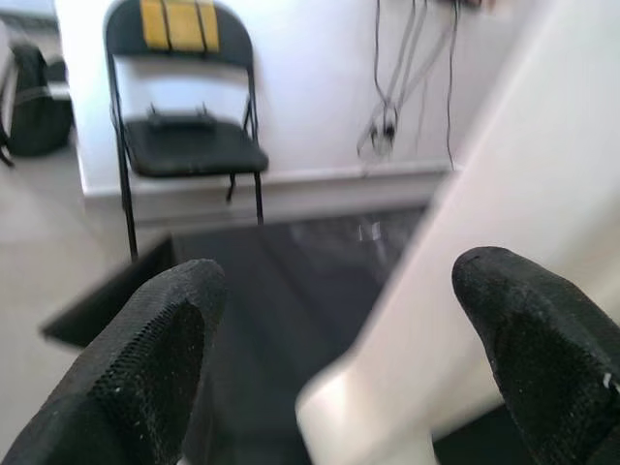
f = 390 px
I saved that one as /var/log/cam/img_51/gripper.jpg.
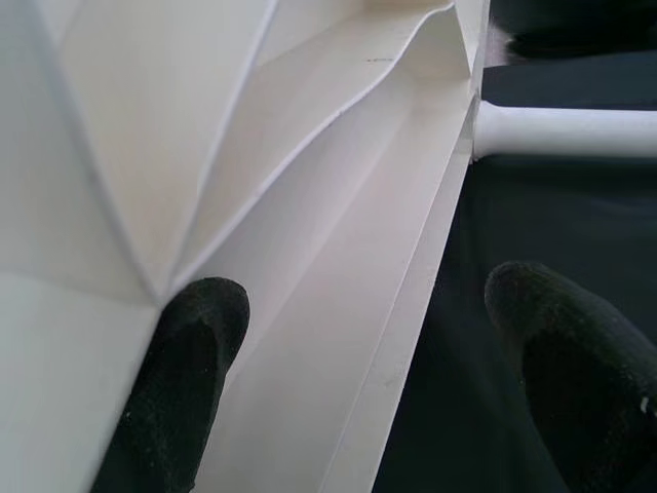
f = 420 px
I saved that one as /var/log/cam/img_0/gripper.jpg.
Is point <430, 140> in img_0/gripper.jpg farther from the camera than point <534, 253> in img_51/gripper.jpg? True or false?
true
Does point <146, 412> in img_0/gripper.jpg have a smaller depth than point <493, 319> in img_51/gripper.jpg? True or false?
true
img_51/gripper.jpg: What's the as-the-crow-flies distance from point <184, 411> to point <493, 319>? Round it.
7 centimetres
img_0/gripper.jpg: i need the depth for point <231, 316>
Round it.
8 centimetres
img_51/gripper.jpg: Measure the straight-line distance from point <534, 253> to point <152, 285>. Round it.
9 centimetres
